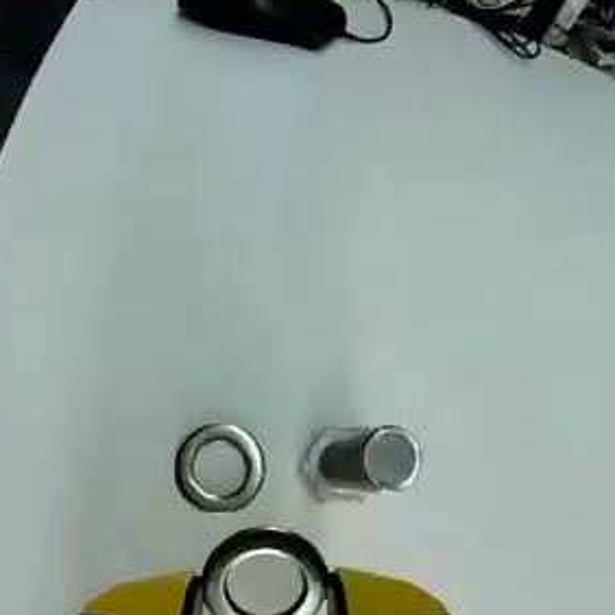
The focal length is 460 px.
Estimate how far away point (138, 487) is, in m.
0.185
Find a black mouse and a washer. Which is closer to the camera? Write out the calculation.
Black mouse: at (243, 1), depth: about 22.3 cm
Washer: at (216, 432), depth: about 19.0 cm
Comparison: 19.0 < 22.3
Answer: washer
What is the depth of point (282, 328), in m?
0.202
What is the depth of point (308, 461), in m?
0.189
